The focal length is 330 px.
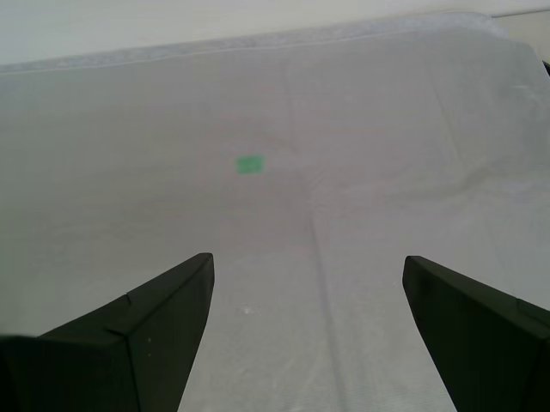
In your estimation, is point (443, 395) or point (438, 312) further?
point (443, 395)

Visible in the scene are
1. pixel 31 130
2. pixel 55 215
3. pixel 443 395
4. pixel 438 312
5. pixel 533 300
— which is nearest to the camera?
pixel 438 312

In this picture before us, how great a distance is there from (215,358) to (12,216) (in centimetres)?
25.0

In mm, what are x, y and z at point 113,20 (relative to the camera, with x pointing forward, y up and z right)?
(378, 218, -197)

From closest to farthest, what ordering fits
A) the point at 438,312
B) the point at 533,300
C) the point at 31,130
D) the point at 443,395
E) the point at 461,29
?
the point at 438,312
the point at 443,395
the point at 533,300
the point at 31,130
the point at 461,29

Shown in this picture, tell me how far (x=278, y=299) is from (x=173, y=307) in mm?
234

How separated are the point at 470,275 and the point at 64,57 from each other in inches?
20.58

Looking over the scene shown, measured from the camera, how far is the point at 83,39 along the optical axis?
39.2cm

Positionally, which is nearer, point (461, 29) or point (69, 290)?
point (69, 290)

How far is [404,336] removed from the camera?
0.941 ft

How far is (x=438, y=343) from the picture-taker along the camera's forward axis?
86 mm

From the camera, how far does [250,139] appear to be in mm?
363

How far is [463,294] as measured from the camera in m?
0.076

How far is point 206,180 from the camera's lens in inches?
13.50

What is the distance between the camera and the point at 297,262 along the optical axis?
31.1 centimetres

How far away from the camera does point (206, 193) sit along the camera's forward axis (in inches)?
13.27

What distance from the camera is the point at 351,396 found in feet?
0.883

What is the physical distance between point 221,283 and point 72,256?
0.146 m

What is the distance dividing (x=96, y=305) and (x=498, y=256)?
375 mm

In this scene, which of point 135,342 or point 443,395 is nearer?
point 135,342

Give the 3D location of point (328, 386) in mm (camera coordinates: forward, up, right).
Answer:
(272, -148, 38)

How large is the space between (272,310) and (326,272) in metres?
0.060

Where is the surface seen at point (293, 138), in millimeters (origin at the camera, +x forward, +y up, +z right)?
(363, 76, 12)
